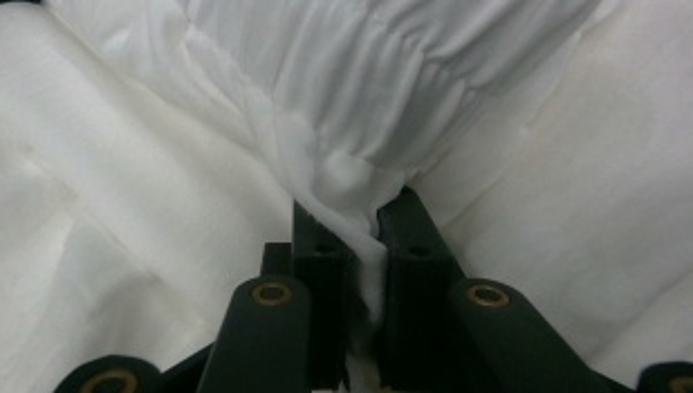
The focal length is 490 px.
Input: Could you estimate how far the spot at pixel <21, 5> is from the camera?
(A) 6.2 inches (B) 22.9 inches (C) 44.1 inches (D) 11.9 inches
Output: A
Input: Could you estimate how far the spot at pixel <655, 284> is from the camera?
(A) 4.4 inches (B) 8.2 inches
Output: A
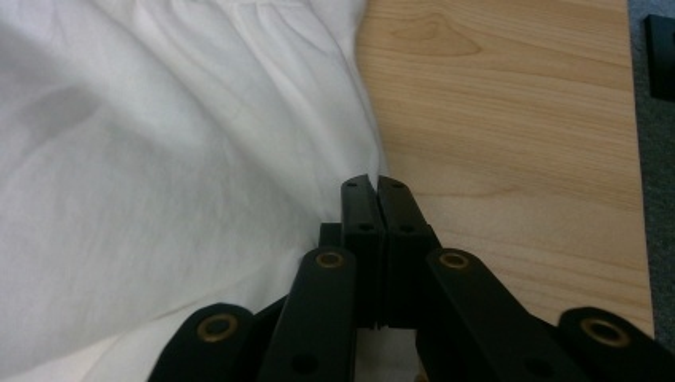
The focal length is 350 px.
Input: Could you estimate how far the spot at pixel <392, 268> is from the camera?
(A) 3.0 inches (B) 1.0 inches (C) 0.6 inches (D) 1.7 inches
Output: A
Input: Could you estimate how far the spot at pixel <483, 252> is from the camera?
(A) 4.4 inches (B) 2.8 inches (C) 6.9 inches (D) 1.8 inches
Output: A
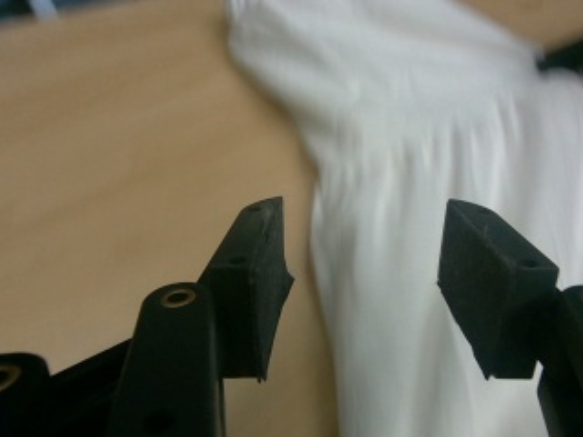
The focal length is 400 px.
Input: Could you estimate how far the spot at pixel <312, 355> is from the camera?
(A) 7.3 inches (B) 38.7 inches (C) 22.2 inches (D) 12.8 inches
Output: A
Input: Could you estimate how far the spot at pixel <520, 193> is from the camera?
(A) 9.7 inches (B) 20.6 inches (C) 43.9 inches
Output: A
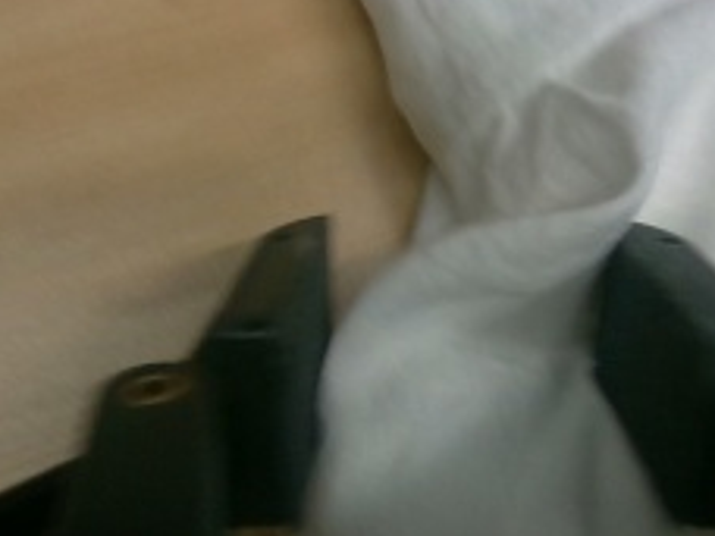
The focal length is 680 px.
Input: Could you estimate how far the spot at pixel <274, 36> is from the camera?
(A) 13.7 inches (B) 3.3 inches (C) 5.3 inches (D) 8.5 inches
Output: C
Input: Could you estimate how far the spot at pixel <453, 192> is from the camera?
(A) 0.7 inches (B) 1.4 inches (C) 2.6 inches (D) 4.8 inches
Output: D
